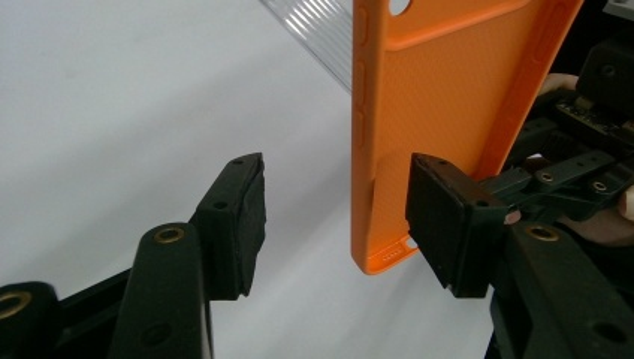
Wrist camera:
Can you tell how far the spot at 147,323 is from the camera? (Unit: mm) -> It's roughly 52 mm from the lens.
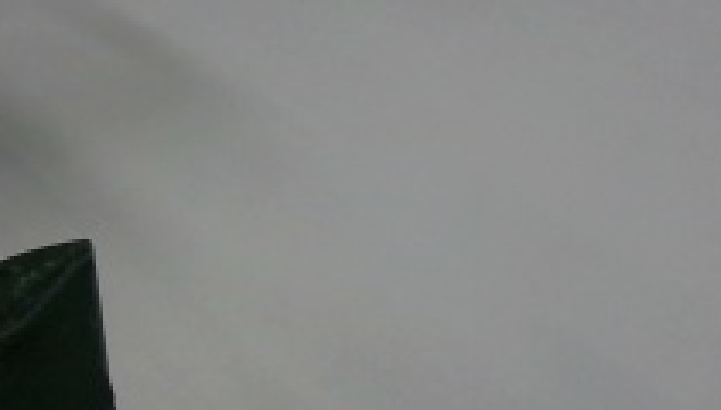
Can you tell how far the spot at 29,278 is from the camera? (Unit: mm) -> It's roughly 76 mm from the lens.
